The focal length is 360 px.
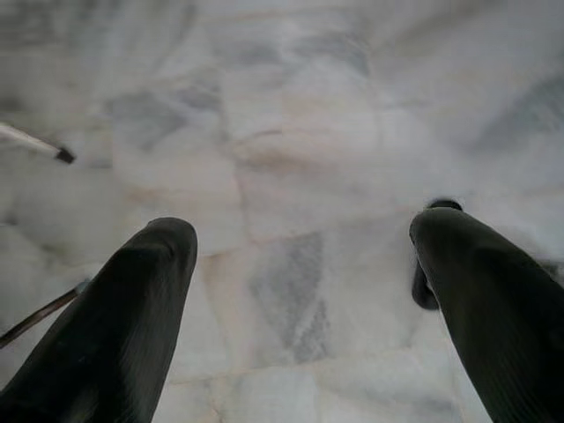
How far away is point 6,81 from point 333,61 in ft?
2.678

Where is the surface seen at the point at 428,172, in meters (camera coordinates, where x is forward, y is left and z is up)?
(0.616, -0.249, 0.071)

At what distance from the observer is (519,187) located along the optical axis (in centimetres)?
59.3

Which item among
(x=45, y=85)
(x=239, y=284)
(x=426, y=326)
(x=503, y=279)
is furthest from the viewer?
(x=45, y=85)

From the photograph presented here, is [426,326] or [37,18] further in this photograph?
[37,18]

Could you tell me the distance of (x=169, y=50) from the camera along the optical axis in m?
0.762

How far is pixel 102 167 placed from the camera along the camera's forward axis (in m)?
0.819

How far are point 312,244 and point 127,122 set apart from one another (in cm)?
50.5

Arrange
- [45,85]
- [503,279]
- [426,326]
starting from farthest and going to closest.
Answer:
[45,85] → [426,326] → [503,279]

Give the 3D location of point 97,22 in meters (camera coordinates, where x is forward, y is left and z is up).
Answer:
(0.837, 0.446, 0.454)

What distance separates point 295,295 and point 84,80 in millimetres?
709

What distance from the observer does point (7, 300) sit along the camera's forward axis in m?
0.873

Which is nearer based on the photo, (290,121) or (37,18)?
(290,121)

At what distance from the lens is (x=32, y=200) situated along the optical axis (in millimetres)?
859

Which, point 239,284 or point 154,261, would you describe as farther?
point 239,284

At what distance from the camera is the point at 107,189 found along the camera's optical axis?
2.666ft

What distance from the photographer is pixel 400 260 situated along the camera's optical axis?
63.2 centimetres

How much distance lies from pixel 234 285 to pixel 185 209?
0.182 meters

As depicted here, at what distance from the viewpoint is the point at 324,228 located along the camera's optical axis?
0.657m

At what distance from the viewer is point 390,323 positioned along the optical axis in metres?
0.640

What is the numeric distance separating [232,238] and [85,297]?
0.630m

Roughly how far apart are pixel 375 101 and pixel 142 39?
1.815 feet

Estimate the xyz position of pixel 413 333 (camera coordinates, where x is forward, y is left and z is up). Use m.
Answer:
(0.633, -0.229, -0.215)
